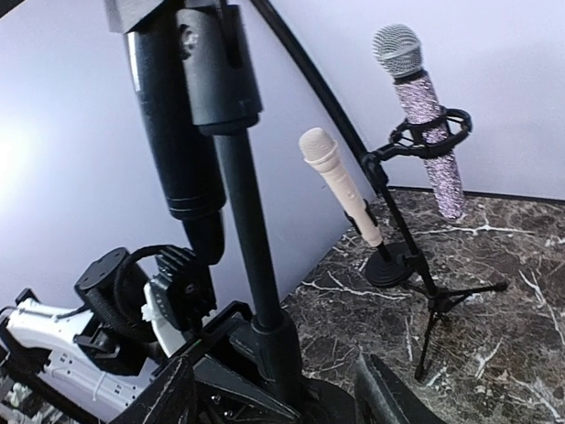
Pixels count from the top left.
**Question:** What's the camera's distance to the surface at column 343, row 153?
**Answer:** Around 0.85m.

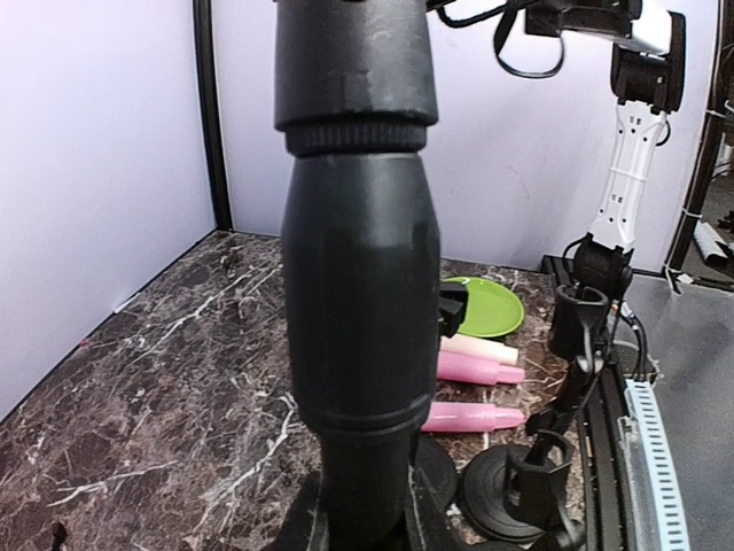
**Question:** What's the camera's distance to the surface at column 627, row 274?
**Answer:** Around 0.44m.

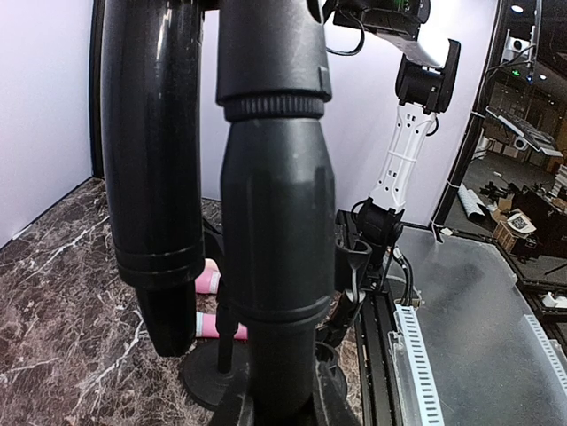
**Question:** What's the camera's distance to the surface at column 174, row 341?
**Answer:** Around 0.08m.

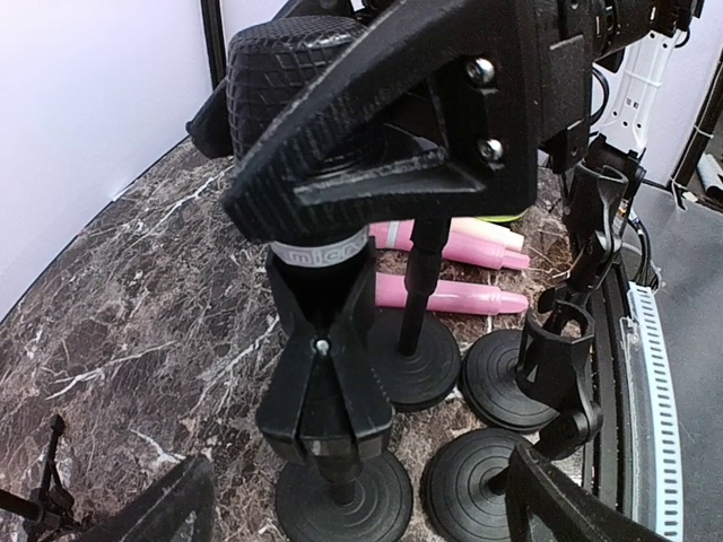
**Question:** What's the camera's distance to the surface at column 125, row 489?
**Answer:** Around 0.26m.

